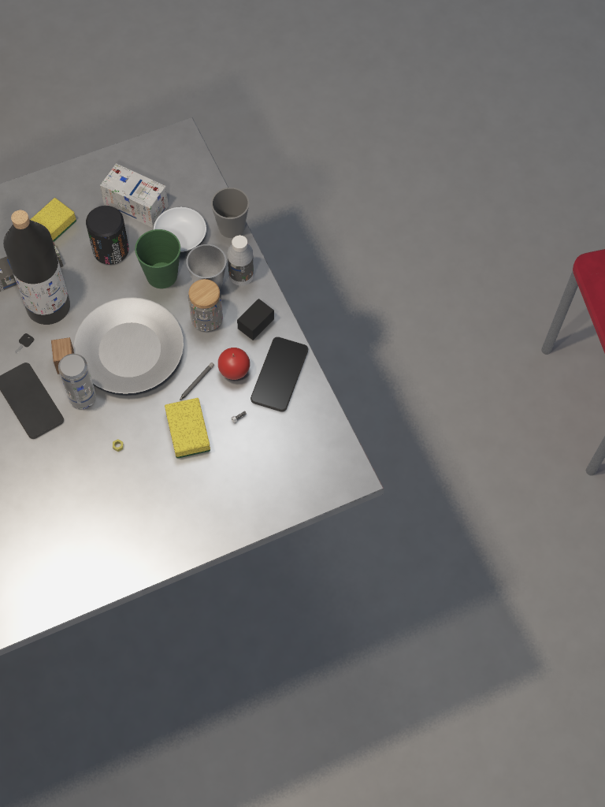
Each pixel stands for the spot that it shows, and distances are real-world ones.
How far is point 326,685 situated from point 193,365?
1.067 meters

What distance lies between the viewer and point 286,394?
8.008 feet

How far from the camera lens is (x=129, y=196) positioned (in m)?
2.559

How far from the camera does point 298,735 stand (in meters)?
3.097

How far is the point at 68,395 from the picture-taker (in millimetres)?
2384

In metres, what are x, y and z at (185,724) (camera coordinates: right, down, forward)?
(-0.287, 0.789, 3.104)

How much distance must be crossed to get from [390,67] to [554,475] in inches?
57.30

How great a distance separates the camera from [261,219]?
3.753 meters

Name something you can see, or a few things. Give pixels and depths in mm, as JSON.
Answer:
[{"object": "bottle", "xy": [240, 262], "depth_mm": 2477}, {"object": "box", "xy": [134, 195], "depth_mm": 2560}]

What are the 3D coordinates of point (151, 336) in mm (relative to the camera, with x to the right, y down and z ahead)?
(-298, -133, 2496)

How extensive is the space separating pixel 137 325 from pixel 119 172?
330 mm

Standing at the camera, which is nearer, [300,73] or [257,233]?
[257,233]

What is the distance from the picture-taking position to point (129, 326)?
2.505m

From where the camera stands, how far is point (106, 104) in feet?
12.891

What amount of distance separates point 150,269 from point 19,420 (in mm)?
386

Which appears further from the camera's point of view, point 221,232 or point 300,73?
point 300,73

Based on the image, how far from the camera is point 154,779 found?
9.990 feet

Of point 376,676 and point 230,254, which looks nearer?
point 230,254
